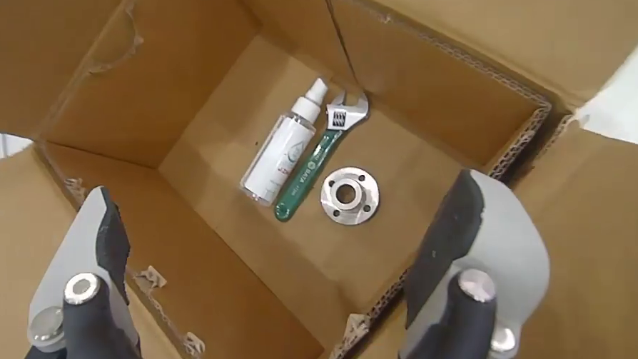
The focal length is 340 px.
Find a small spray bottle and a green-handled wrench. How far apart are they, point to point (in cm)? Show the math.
Small spray bottle: pixel (284, 145), depth ≈ 33.9 cm
Green-handled wrench: pixel (341, 117), depth ≈ 34.7 cm
Gap across the image ≈ 6.5 cm
Depth gap = 34.7 − 33.9 = 0.8 cm
Straight-line distance = √(gap across the image² + depth gap²) = √(6.5² + 0.8²) = 6.5 cm
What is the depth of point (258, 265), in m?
0.361
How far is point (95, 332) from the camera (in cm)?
7.0
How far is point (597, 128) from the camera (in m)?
0.275
